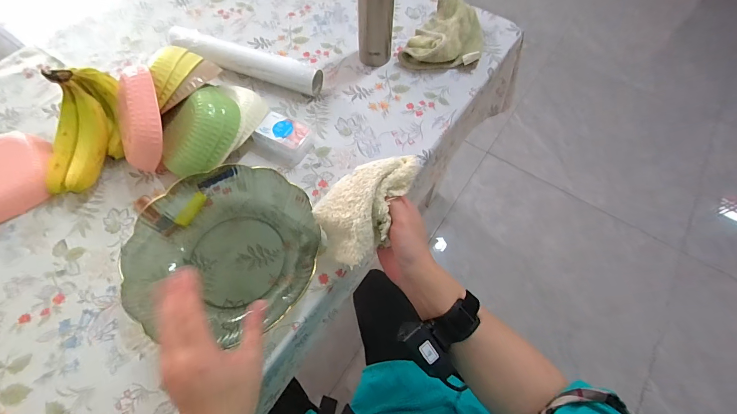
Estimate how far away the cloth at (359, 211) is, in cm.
40.9
